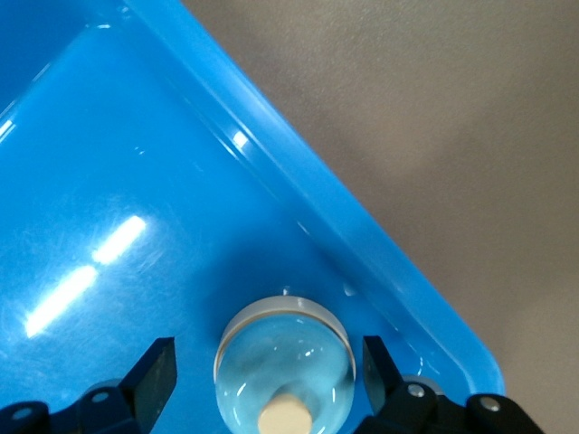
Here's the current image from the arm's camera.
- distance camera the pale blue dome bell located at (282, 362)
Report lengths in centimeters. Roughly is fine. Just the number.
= 13
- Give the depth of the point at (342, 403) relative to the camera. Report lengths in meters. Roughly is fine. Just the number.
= 0.14
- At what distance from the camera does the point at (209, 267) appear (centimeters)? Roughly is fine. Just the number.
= 16
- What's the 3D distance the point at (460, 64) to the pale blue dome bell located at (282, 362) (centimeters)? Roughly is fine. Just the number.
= 14
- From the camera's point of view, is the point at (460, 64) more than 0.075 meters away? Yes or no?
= yes
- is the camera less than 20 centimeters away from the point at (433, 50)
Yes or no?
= yes
